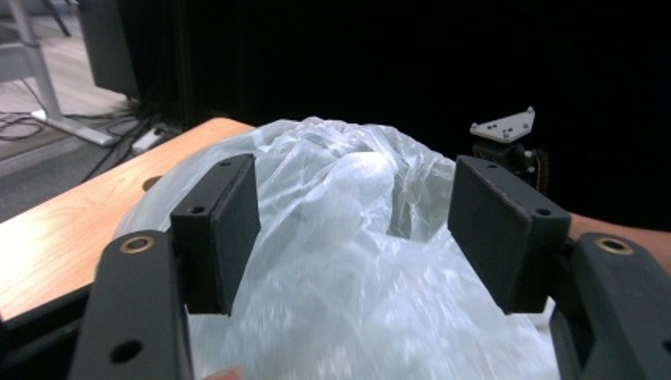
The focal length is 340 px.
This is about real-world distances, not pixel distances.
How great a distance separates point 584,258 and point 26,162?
198.4 cm

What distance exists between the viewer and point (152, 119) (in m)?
1.892

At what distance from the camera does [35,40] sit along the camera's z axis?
1.514 meters

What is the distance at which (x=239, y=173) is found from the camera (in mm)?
97

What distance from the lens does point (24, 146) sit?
1546 mm

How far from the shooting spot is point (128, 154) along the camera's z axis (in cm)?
163.3

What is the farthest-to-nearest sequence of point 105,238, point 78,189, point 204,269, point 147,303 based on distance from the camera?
point 78,189
point 105,238
point 204,269
point 147,303

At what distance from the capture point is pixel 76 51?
2.654 metres

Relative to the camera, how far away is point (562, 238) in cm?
7.5

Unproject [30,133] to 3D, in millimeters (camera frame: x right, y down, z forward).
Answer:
(-1458, -267, 1636)

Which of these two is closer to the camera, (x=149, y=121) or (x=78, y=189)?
(x=78, y=189)

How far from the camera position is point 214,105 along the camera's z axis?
1670 mm

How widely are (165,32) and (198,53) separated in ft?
0.635

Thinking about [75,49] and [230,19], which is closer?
[230,19]

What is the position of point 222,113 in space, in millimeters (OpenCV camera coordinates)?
(-557, -380, 1710)

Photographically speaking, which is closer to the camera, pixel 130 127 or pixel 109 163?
pixel 109 163

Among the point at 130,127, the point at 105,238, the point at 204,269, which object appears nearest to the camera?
the point at 204,269

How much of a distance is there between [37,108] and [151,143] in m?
0.714

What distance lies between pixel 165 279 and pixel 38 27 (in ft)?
13.395

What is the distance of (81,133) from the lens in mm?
1671

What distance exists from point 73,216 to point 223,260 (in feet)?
1.473

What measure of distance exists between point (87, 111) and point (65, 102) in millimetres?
187

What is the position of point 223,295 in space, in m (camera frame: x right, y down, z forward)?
(-0.026, 0.025, 0.081)
